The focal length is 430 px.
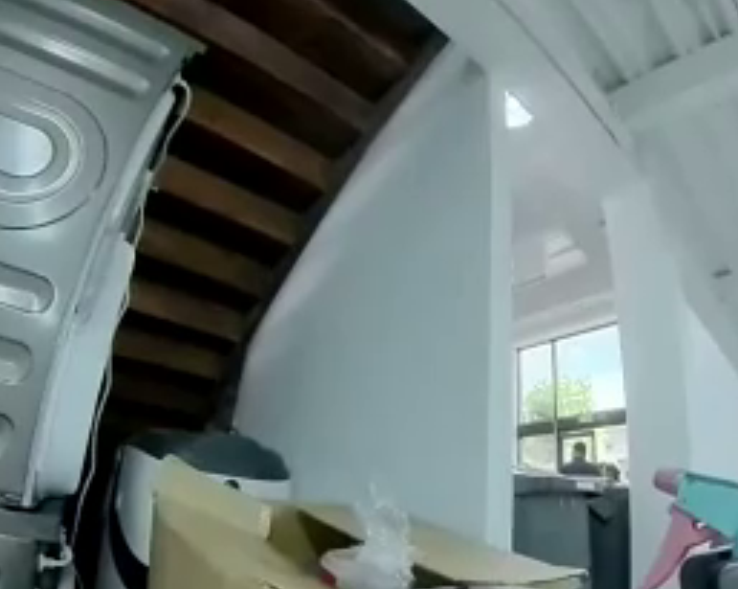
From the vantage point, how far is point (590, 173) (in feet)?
5.893

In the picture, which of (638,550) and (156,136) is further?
(638,550)

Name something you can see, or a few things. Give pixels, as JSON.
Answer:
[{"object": "bottle", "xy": [730, 518]}]

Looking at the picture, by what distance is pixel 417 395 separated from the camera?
113.7 centimetres

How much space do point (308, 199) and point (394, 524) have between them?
58.59 inches

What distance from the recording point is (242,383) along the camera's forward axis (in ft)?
7.843

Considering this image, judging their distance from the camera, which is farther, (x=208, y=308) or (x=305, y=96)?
(x=208, y=308)

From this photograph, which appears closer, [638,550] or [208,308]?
[638,550]

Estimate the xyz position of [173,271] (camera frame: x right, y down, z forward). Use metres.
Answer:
(-0.851, -0.117, 1.888)

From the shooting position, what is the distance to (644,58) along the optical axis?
1511mm

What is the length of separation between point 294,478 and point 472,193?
1186mm

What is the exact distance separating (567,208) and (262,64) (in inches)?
80.22

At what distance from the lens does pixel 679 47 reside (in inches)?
55.33

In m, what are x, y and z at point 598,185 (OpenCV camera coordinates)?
(1.034, -0.541, 1.839)

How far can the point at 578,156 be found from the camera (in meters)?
1.728

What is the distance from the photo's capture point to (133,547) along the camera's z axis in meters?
1.026

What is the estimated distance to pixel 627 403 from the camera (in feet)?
4.671

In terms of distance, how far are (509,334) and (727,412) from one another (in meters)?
5.249
